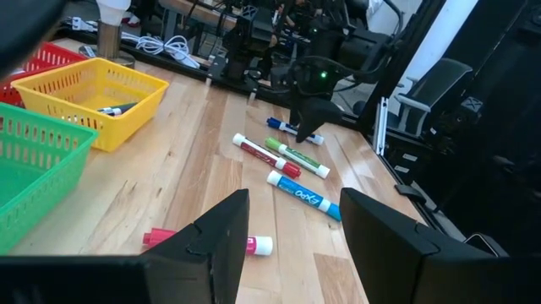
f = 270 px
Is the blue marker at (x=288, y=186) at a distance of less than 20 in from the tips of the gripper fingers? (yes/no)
yes
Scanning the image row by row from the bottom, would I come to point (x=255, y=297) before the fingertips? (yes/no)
yes
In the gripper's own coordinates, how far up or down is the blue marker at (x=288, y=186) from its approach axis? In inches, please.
down: 4.6 in
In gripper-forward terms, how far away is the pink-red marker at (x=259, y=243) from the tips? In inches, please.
~5.3 in
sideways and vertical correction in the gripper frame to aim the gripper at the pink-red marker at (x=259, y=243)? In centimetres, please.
left: 2.3 cm, then down: 12.6 cm
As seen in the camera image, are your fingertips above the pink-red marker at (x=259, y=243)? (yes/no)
yes
